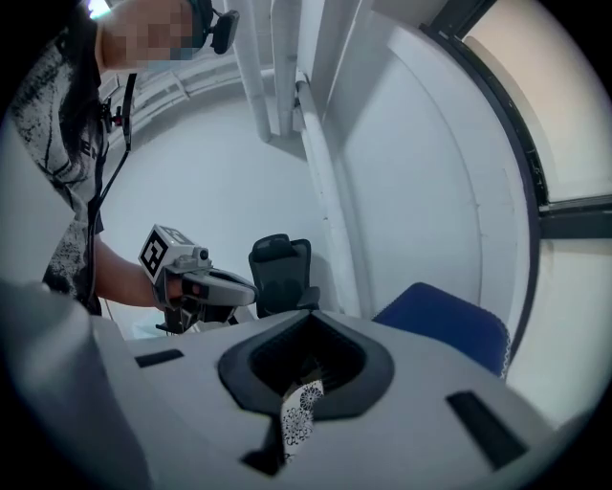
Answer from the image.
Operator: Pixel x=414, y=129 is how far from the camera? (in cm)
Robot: Roughly 32.4 centimetres
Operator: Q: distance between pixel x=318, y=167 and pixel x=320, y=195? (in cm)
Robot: Roughly 17.2 centimetres
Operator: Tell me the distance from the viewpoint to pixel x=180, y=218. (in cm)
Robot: Roughly 112.1 centimetres
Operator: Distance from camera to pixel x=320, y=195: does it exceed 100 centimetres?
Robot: Nope
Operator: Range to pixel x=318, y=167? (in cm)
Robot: Roughly 71.3 centimetres
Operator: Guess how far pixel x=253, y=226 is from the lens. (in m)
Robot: Roughly 1.199 metres
